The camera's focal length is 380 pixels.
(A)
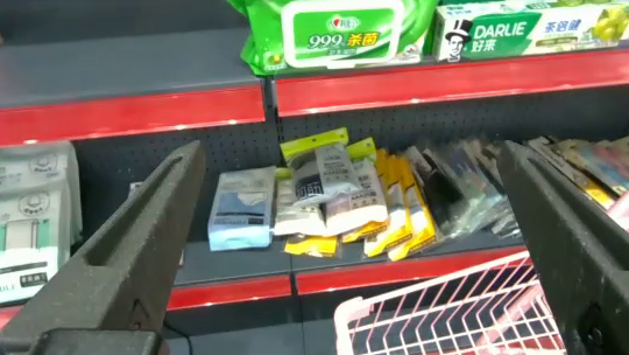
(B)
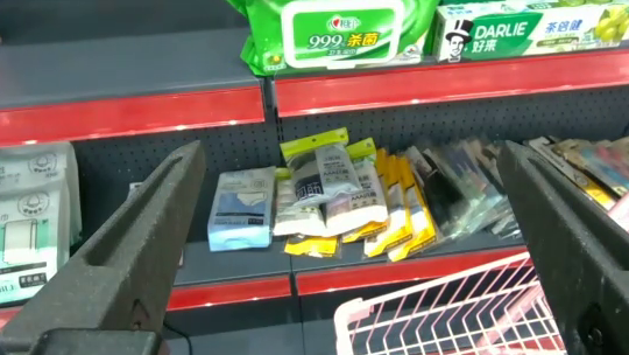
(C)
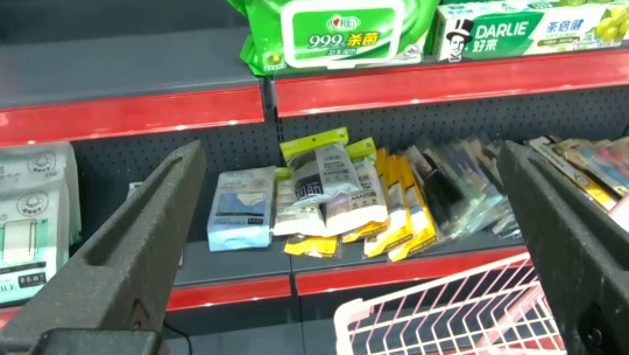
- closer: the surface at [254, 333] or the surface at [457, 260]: surface at [457, 260]
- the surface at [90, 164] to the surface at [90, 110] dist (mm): 525
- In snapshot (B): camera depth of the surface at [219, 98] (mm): 404
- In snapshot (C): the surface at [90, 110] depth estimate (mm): 393
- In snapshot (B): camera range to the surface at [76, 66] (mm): 440
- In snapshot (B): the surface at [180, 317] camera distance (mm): 988
